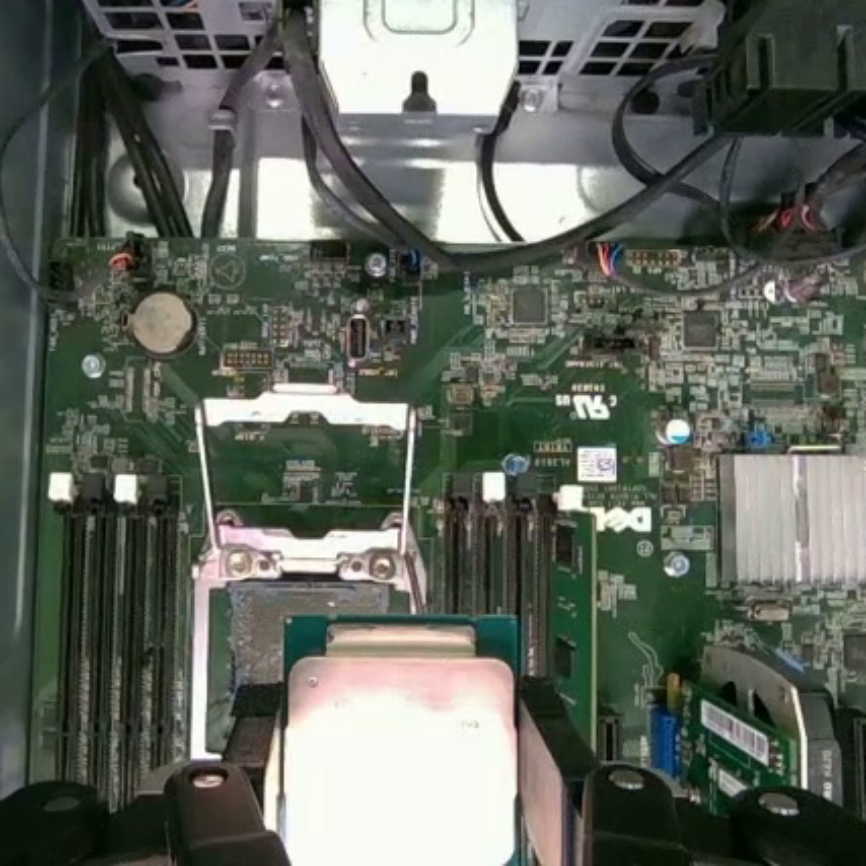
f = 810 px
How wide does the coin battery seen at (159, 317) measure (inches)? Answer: Approx. 0.9in
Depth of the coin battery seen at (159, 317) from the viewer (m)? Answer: Approx. 0.266m
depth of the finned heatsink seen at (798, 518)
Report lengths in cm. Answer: Approx. 25.5cm
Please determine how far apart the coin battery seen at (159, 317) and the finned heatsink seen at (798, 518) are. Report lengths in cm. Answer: Approx. 21.6cm
